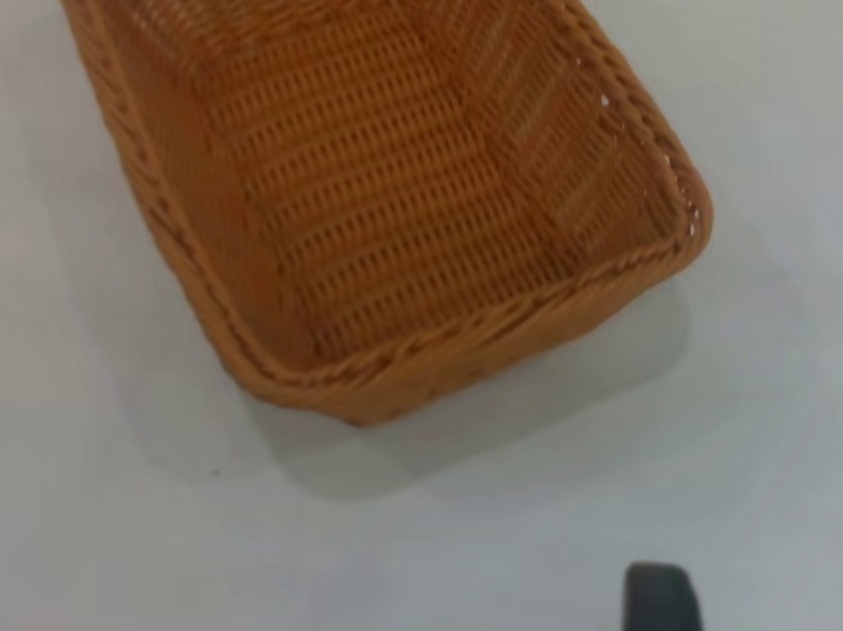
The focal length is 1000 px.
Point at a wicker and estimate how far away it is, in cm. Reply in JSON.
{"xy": [406, 184], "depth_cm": 49.1}
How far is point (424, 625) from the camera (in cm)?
40.8
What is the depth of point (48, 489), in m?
0.43
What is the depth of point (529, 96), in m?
0.47
